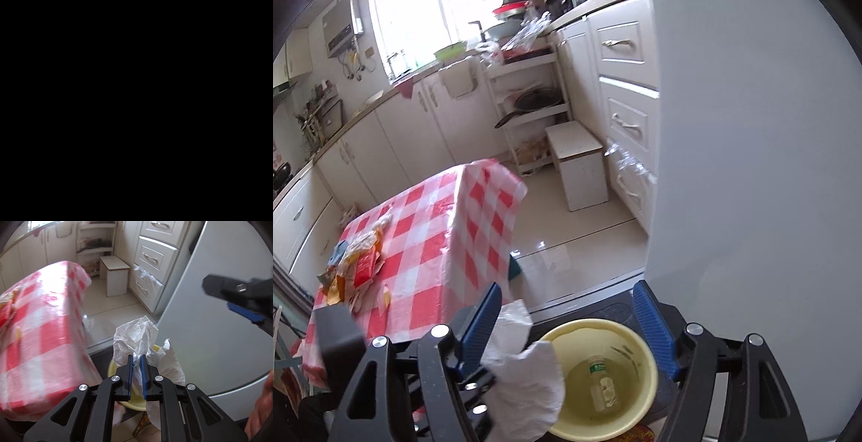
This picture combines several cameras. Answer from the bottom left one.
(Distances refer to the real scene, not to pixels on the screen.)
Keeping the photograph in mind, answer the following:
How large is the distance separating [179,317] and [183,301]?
6.1cm

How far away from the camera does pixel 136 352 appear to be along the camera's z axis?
4.68 inches

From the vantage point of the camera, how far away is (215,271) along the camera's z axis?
0.17m

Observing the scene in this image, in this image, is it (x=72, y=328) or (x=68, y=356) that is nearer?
(x=68, y=356)

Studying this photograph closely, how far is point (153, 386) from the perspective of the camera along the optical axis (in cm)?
7.2

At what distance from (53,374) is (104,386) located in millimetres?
77

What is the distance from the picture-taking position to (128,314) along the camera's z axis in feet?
2.46

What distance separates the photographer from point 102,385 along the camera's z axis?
71 millimetres

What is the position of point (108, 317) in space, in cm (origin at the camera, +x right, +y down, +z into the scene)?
(-18.6, -10.0, 70.8)

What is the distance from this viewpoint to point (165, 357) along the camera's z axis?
0.12m

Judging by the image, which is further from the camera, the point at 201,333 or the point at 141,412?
the point at 141,412

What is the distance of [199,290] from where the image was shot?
229mm

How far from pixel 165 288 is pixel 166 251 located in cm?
21.5

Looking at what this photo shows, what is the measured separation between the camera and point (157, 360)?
0.383ft

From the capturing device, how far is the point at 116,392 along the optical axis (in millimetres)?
67

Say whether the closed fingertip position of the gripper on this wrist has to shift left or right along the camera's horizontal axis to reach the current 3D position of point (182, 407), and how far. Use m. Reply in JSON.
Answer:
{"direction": "right", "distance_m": 0.035}

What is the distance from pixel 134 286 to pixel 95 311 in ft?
1.14

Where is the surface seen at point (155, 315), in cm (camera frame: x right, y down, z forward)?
(15.0, -12.2, 77.5)

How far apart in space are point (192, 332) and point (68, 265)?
0.51 m

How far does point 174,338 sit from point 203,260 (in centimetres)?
29.1

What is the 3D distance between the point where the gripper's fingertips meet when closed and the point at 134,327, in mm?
42

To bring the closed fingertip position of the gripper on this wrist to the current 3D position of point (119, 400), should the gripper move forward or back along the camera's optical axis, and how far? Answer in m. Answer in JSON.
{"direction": "back", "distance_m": 0.065}

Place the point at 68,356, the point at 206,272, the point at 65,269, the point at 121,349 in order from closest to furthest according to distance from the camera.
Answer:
the point at 68,356
the point at 121,349
the point at 206,272
the point at 65,269

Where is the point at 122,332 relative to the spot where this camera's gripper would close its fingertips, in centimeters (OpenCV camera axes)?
(-1.9, -3.3, 2.2)

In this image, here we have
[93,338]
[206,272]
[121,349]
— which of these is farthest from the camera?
[93,338]

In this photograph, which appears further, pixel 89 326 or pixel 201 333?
pixel 89 326

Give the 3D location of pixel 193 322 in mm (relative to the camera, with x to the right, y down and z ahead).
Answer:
(175, -27, 286)
